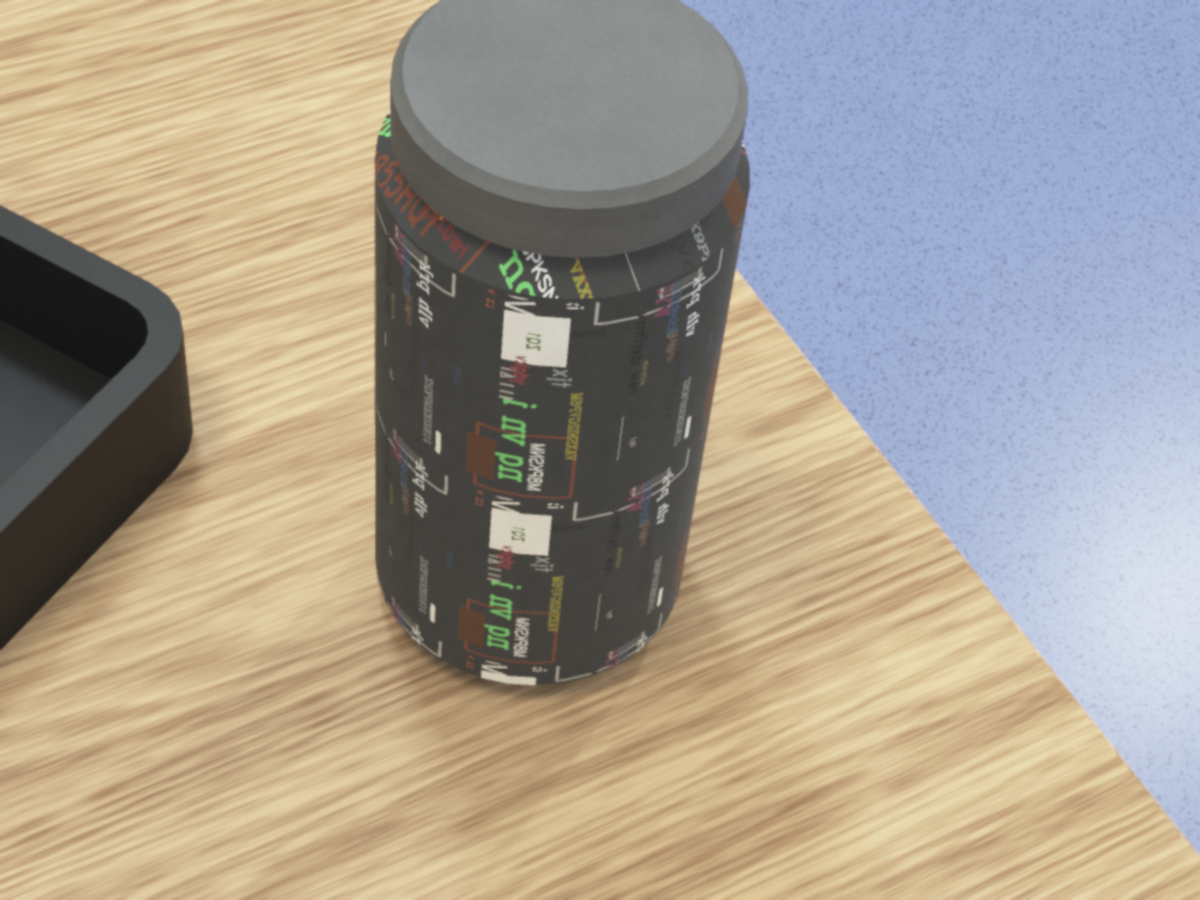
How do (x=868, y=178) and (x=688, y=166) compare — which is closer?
(x=688, y=166)

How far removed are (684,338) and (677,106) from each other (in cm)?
4.2

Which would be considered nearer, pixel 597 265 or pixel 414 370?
pixel 597 265

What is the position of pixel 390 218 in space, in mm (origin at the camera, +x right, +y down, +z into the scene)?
(-36, -39, 382)

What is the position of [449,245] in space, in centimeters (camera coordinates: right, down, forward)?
(-2.5, -3.4, 37.3)

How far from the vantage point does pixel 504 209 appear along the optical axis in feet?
1.185

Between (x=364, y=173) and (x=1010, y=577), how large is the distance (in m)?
0.791

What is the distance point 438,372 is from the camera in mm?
395

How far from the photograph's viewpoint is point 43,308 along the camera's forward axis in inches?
19.72

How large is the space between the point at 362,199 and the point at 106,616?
13.5 centimetres

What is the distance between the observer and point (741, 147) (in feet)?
1.259

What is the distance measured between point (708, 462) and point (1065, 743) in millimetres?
101

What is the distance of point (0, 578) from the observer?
44.7 centimetres

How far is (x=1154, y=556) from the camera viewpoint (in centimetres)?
129.8

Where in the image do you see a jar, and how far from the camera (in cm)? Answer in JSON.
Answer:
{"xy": [549, 322], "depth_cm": 37.5}

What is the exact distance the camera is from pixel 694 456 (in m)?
0.430

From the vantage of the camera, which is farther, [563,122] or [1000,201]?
[1000,201]

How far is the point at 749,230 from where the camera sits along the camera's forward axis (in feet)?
4.738
